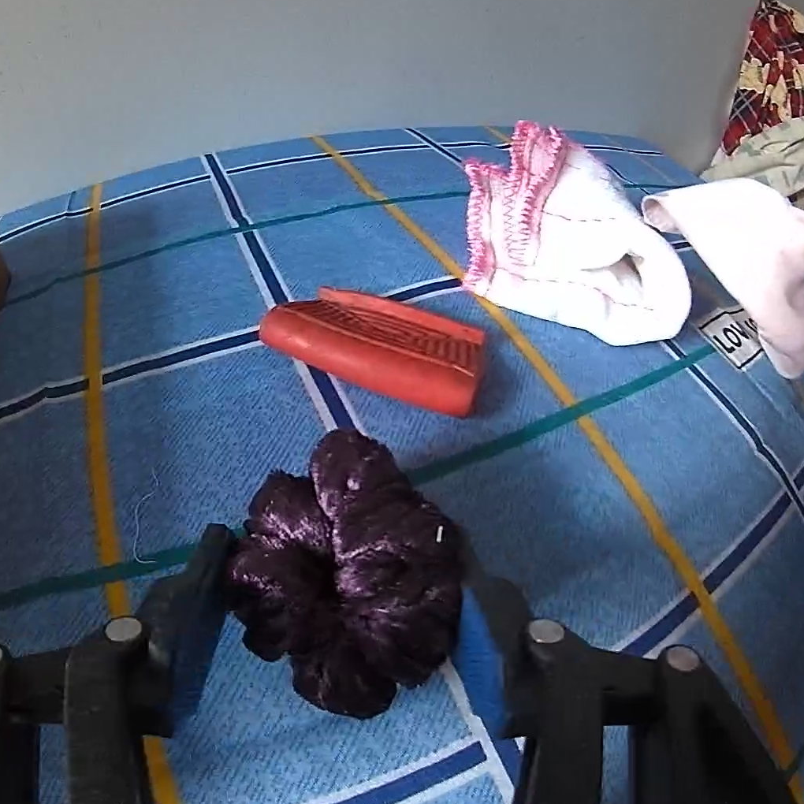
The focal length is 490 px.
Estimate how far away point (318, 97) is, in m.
0.299
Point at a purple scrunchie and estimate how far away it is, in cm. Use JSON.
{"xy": [350, 571], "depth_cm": 9.5}
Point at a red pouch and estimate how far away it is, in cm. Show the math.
Position in the image: (377, 350)
Endpoints: (270, 310), (482, 378)
Apparent span = sqrt((482 - 270)^2 + (378 - 310)^2) = 223 px
True span ≈ 7.5 cm
Depth = focal length * true span / apparent span = 490 * 7.5 / 223 = 16.5 cm
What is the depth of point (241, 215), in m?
0.238
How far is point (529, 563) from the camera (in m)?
0.122
